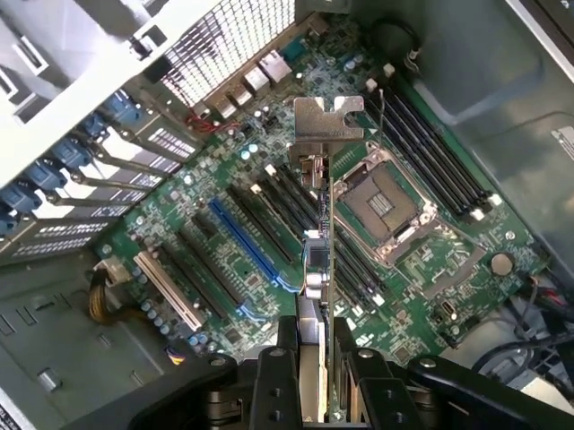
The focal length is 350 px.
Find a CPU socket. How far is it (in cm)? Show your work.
Pixel: (381, 207)
Edges: (350, 170), (414, 237)
Size in the image = sqrt((414 - 350)^2 + (237 - 170)^2) = 93 px
Real size ≈ 8.2 cm
Depth = focal length * real size / size in the image = 350 * 8.2 / 93 = 30.9 cm
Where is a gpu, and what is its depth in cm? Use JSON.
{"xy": [320, 261], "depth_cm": 14.5}
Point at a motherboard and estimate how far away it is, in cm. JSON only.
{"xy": [224, 178], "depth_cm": 32.4}
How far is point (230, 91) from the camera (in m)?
0.304
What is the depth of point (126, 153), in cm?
23.4
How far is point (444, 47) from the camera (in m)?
0.252
